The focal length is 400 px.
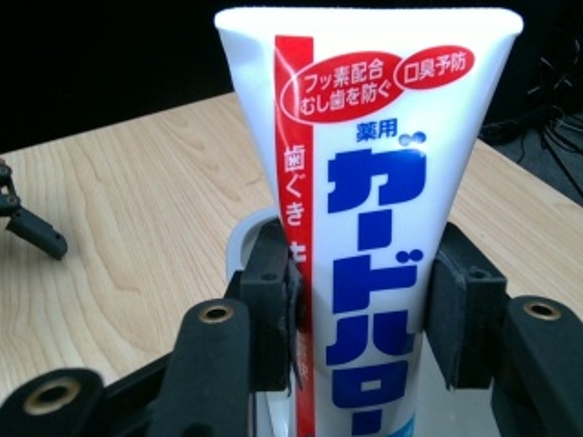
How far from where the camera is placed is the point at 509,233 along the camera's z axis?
0.991 feet

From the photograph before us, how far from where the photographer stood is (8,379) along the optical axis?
0.241 meters

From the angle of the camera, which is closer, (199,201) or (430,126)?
(430,126)

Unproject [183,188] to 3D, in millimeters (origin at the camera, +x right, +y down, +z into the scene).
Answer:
(-93, -26, 352)

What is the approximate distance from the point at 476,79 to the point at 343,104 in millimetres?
24

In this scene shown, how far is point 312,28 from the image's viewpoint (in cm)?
6.5

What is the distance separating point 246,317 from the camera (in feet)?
0.222

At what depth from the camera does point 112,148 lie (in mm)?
396

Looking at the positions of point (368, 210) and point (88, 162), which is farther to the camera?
point (88, 162)

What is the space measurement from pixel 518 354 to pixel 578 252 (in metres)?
0.292

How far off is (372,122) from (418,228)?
0.023 m

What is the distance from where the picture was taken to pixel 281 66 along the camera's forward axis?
68 mm

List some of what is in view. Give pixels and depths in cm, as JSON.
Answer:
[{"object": "toothpaste tube", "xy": [367, 226], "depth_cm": 7.6}]

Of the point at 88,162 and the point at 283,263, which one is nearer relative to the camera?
the point at 283,263

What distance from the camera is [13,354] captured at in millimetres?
251

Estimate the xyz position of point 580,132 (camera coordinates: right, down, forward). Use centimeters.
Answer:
(120.2, -36.1, 154.5)

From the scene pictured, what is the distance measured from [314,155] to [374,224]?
0.018 m

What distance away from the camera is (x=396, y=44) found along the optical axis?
6.4 cm
